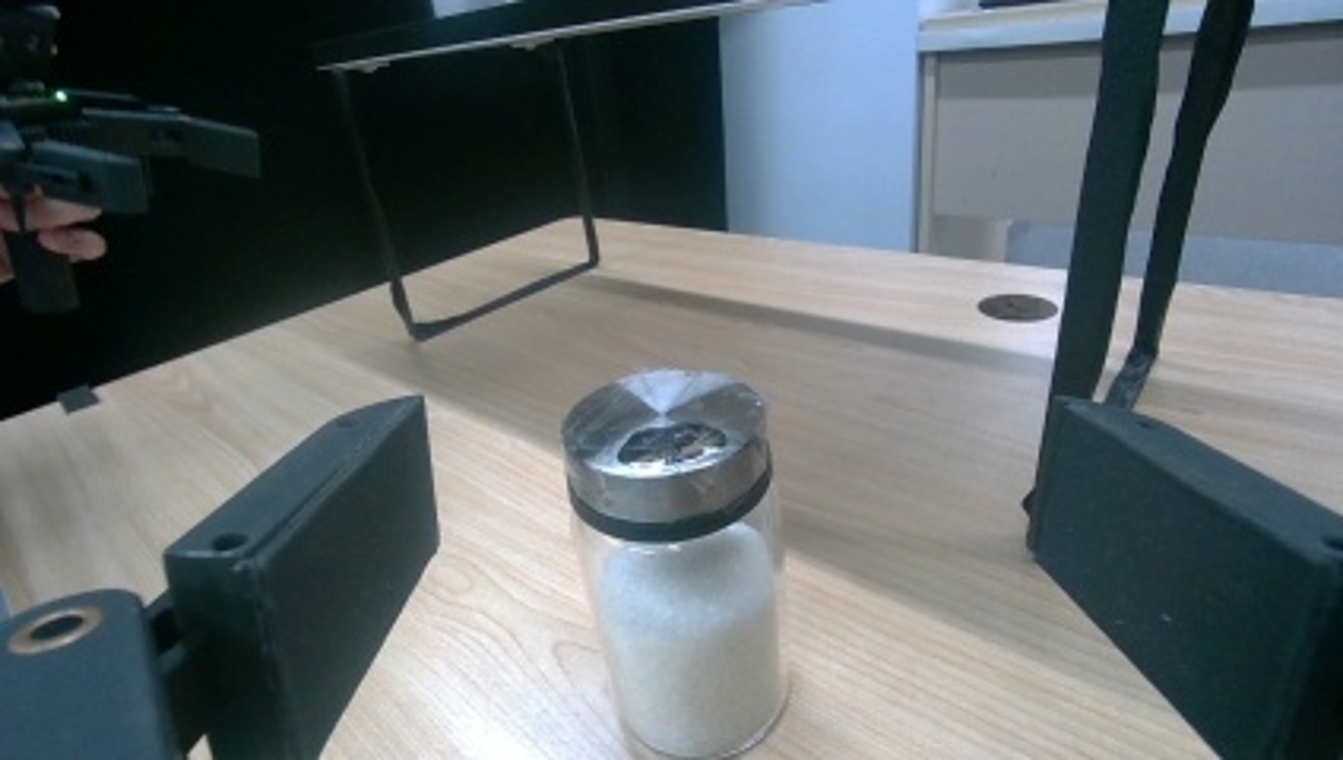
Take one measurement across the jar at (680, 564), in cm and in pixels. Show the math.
Physical size ≈ 5.9 cm
Endpoints: (588, 576), (780, 552)
Size in the image = √((780 - 588)² + (576 - 552)²) = 193 px
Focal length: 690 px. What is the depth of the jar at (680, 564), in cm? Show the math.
Depth = focal length · physical size / size in the image = 690 · 5.9 / 193 = 21.1 cm
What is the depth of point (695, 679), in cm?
21.5
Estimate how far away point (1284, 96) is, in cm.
120.1
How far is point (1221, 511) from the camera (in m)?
0.067
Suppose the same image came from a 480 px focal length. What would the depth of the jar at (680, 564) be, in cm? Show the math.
Depth = focal length · physical size / size in the image = 480 · 5.9 / 193 = 14.7 cm
